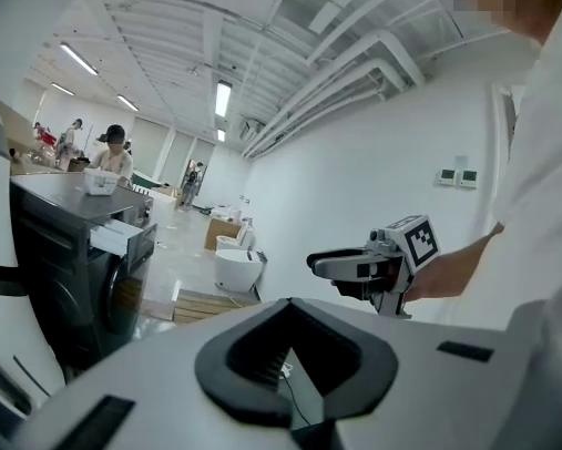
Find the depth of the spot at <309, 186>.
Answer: Somewhere near 1.85 m.
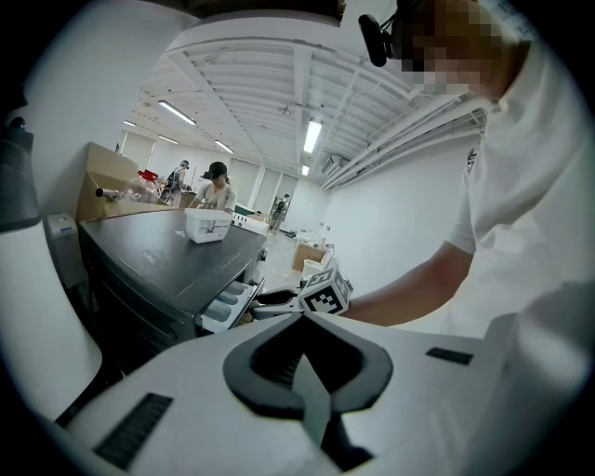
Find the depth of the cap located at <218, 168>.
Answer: Somewhere near 1.23 m.
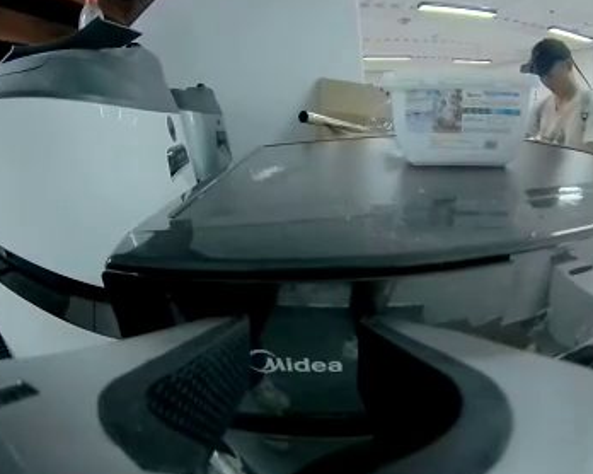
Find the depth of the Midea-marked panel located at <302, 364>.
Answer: Somewhere near 0.13 m.
